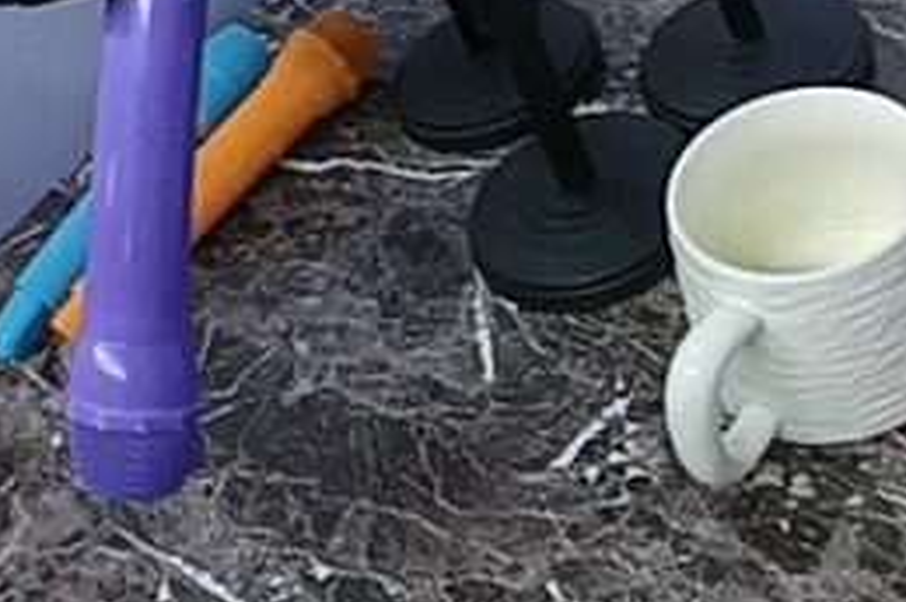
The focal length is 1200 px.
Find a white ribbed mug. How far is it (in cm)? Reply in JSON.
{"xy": [809, 215], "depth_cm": 42.5}
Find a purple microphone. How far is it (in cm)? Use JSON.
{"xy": [134, 372], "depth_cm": 35.5}
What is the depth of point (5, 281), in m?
0.65
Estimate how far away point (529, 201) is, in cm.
52.2
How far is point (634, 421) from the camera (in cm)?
43.9
